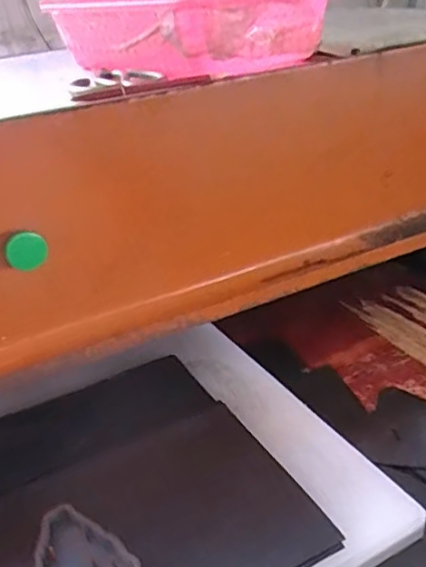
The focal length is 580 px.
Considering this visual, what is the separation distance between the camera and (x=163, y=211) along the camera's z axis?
2.110ft

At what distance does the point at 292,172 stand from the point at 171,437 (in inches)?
13.22

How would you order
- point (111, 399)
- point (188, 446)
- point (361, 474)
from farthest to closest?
point (111, 399) > point (188, 446) > point (361, 474)

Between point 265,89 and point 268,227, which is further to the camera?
point 268,227

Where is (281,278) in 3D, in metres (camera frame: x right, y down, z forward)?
(0.086, -0.006, 0.728)

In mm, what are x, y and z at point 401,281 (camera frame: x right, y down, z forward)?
(299, -3, 928)

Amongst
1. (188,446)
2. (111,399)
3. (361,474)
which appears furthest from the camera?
(111,399)

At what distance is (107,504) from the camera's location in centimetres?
54.2

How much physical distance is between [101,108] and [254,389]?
342 mm

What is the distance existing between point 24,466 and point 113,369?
6.50 inches

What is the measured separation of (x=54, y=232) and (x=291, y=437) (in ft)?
1.052

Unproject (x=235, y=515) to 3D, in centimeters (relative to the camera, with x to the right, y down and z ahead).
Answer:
(2.1, 21.7, 53.0)

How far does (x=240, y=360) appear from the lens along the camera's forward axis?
0.706m

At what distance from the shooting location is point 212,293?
69.0 centimetres

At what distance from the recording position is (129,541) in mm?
504

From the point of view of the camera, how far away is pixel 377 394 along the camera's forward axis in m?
0.716

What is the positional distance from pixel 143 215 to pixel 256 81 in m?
0.183

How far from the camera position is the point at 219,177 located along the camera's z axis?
2.163 ft

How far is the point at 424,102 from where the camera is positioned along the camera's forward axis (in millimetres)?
755

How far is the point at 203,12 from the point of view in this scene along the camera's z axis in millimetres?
571

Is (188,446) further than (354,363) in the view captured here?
No

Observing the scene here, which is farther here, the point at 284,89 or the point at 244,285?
the point at 244,285

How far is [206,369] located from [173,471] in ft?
0.534
